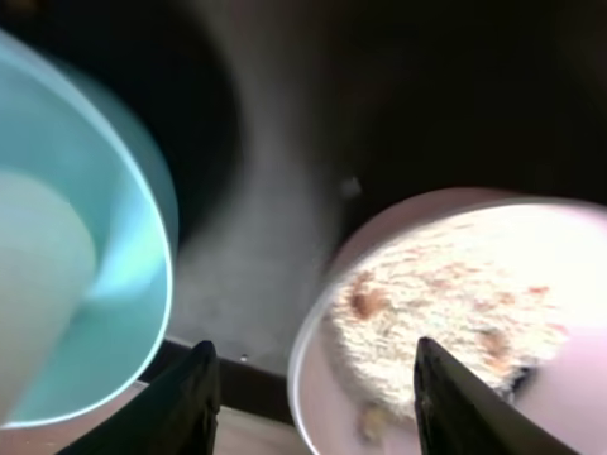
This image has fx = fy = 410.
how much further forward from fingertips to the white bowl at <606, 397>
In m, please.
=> About 0.034 m.
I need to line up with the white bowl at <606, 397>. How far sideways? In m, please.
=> Right 0.104 m.
